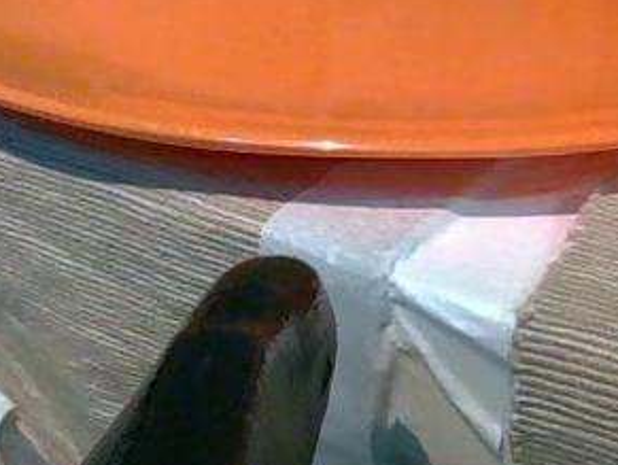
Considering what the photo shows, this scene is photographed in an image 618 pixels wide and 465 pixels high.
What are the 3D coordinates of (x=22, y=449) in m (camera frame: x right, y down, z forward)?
(-0.075, 0.057, 0.240)

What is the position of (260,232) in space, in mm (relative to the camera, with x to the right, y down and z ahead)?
(-8, 0, 140)

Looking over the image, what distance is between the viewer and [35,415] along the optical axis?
0.699 ft

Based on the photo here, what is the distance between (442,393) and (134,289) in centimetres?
6.2

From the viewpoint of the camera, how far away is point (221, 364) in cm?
7.7

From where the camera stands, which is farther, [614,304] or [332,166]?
[332,166]

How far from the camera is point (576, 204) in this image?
0.14 m

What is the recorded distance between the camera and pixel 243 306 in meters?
0.09

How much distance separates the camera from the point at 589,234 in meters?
0.13

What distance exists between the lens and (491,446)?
0.399 ft

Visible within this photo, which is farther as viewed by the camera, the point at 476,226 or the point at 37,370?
the point at 37,370

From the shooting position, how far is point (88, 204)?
16.1 centimetres

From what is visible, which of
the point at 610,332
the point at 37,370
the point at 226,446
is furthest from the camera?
the point at 37,370

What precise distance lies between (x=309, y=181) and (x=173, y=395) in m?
0.08

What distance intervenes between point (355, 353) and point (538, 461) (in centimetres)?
3.3

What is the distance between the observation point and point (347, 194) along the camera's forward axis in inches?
5.70

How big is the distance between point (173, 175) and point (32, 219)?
0.110ft

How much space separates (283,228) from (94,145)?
0.159 ft

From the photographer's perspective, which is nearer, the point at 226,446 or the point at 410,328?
the point at 226,446

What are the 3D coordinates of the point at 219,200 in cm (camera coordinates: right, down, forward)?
(-1.5, -0.5, 14.7)

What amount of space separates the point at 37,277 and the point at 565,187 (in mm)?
104

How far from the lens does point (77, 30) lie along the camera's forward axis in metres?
0.22

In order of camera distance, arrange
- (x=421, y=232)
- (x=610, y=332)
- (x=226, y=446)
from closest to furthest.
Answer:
(x=226, y=446) < (x=610, y=332) < (x=421, y=232)
